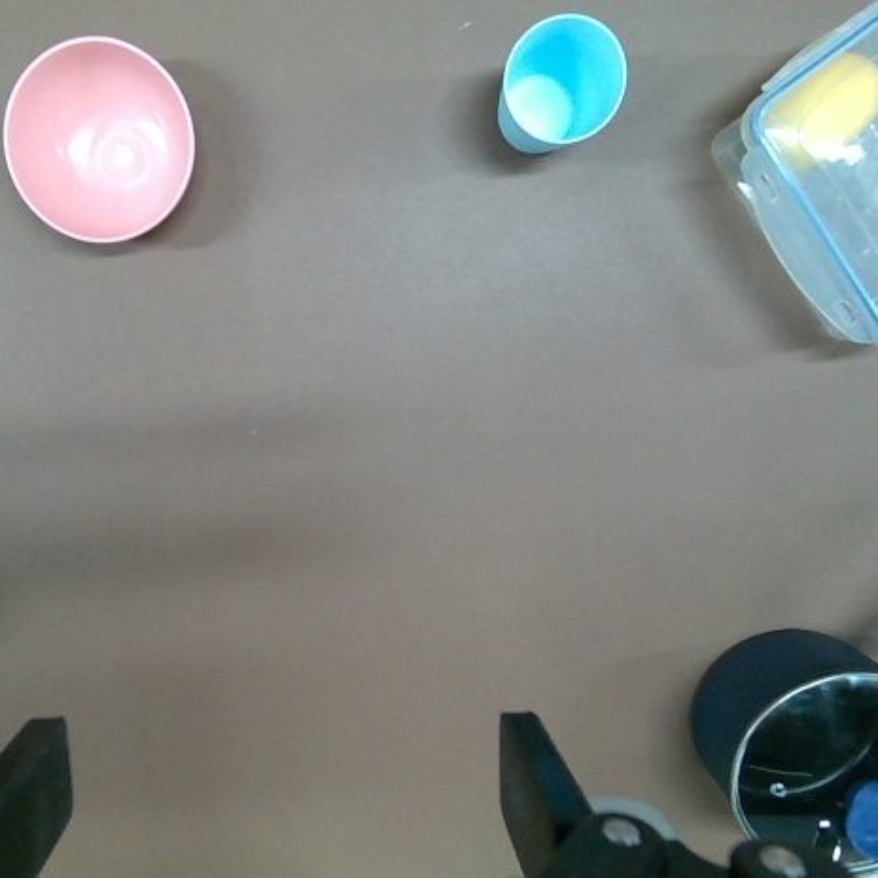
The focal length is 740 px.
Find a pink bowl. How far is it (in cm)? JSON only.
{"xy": [97, 123], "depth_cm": 53.9}
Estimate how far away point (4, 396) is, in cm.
59.2
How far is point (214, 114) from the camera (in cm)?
54.1
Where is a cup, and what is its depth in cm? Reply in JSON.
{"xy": [564, 74], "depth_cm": 51.4}
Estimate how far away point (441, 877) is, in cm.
66.2
